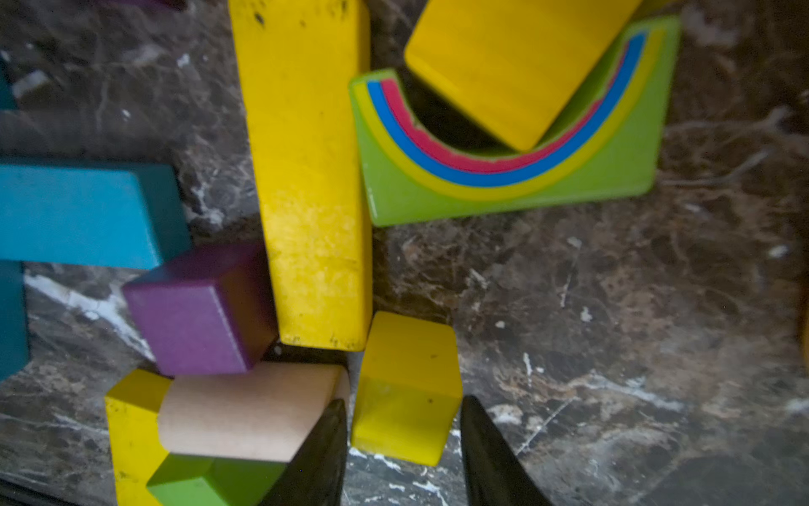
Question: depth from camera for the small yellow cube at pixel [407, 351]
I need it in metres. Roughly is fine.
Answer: In camera coordinates, the small yellow cube at pixel [407, 351] has a depth of 0.09m.

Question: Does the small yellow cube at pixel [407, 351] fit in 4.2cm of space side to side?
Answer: Yep

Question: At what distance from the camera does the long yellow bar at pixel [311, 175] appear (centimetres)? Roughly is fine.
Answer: Relative to the camera, the long yellow bar at pixel [311, 175] sits at a depth of 7cm.

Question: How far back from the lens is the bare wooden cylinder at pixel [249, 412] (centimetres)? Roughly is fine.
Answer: From where the picture was taken, the bare wooden cylinder at pixel [249, 412] is about 10cm away.

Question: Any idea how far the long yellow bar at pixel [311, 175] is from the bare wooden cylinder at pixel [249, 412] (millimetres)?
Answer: The segment joining the long yellow bar at pixel [311, 175] and the bare wooden cylinder at pixel [249, 412] has a length of 77mm.

